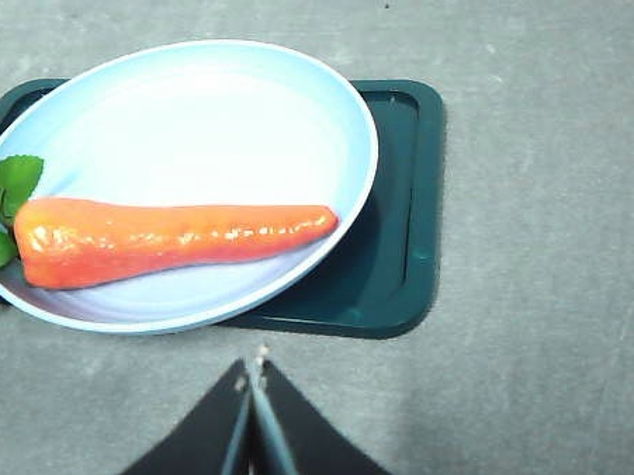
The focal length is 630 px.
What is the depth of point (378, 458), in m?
0.23
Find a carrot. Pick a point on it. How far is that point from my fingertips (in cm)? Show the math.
Where the fingertips would meet: pixel (256, 406), depth ≈ 12.3 cm
Carrot: pixel (76, 242), depth ≈ 26.6 cm
Forward = object depth - fingertip depth = 26.6 - 12.3 = 14.3 cm
Right of the fingertips ≈ -7.4 cm
Down from the fingertips ≈ -3.4 cm
Distance = sqrt(forward^2 + right^2 + down^2) = sqrt(14.3^2 + (-7.4)^2 + (-3.4)^2) = 16.5 cm
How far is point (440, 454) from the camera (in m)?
0.23
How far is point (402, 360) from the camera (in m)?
0.26
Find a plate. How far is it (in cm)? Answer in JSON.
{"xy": [204, 121], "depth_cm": 35.3}
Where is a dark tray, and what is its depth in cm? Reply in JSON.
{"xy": [370, 290], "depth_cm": 27.4}
